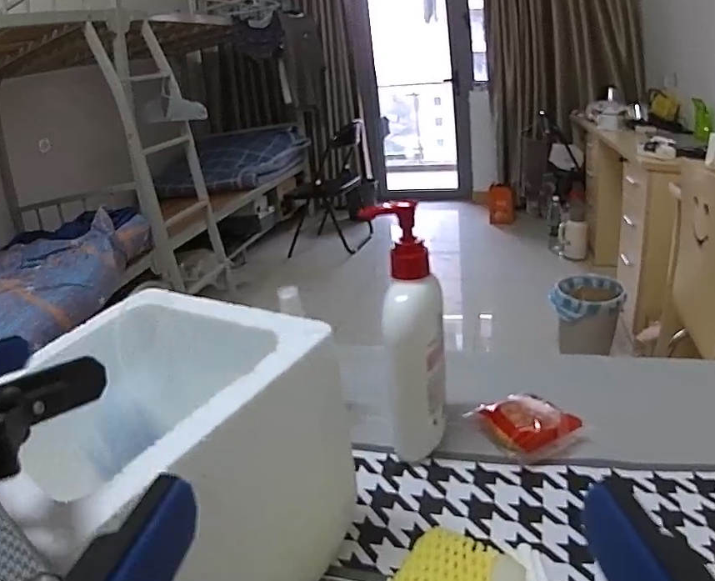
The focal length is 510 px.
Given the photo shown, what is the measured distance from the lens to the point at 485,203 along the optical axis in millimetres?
3796

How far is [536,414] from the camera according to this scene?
1.247 ft

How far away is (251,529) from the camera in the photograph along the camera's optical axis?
222 mm

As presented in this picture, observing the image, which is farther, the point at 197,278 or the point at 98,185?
the point at 98,185

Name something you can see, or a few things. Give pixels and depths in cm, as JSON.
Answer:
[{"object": "foam box", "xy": [238, 490], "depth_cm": 21.3}, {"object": "houndstooth cloth", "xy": [680, 507], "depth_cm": 29.3}, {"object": "red packet", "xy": [526, 423], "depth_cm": 37.6}, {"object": "red-capped pump bottle", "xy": [413, 348], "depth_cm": 34.6}]

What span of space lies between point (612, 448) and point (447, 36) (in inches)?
149.04

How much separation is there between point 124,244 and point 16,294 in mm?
616

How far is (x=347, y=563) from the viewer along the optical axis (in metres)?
0.302

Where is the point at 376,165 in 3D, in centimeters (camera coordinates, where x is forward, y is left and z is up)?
(401.8, -14.2, 100.4)

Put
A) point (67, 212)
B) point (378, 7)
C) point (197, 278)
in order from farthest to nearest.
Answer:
point (378, 7) → point (67, 212) → point (197, 278)

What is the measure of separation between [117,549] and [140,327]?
283 millimetres

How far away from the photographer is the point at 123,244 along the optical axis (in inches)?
72.45

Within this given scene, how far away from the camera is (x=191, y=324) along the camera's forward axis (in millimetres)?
316

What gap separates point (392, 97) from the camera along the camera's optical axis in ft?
12.508

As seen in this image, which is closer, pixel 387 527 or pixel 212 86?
pixel 387 527

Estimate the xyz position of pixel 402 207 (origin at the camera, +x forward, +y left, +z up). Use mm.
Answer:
(332, -29, 54)

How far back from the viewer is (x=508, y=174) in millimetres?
3597

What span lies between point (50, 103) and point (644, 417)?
3183 mm
